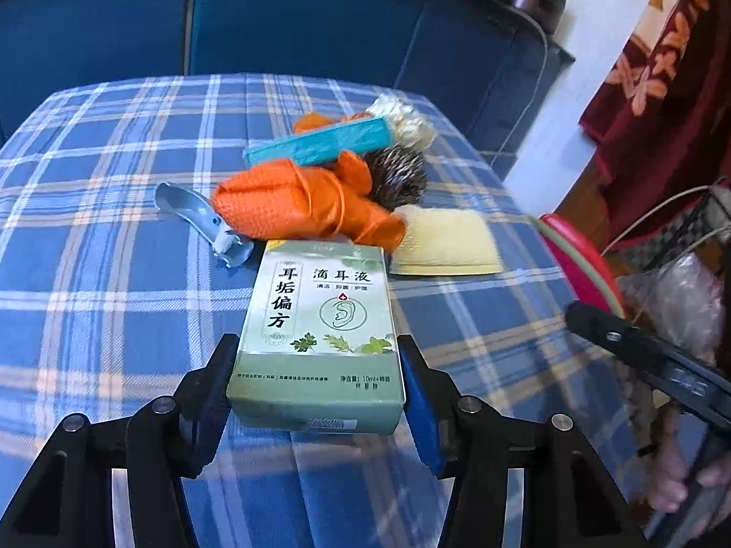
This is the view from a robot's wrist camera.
The 3D distance between the pale green cardboard ear-drop box near (317, 358) and the yellow sponge block near (443, 242) comes to 137 mm.
The estimated depth of the yellow sponge block from the camera is 203 mm.
Measured across, the pale green cardboard ear-drop box comes to 53 mm.
The camera sees the pale green cardboard ear-drop box at a depth of 102 mm.
